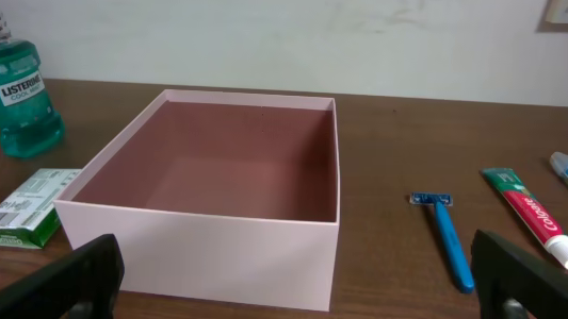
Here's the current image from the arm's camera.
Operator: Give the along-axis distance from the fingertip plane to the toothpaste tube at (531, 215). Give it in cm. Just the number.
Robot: 19.5
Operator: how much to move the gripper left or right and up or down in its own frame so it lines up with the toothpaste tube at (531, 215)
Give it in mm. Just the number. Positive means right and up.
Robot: [234, -144]
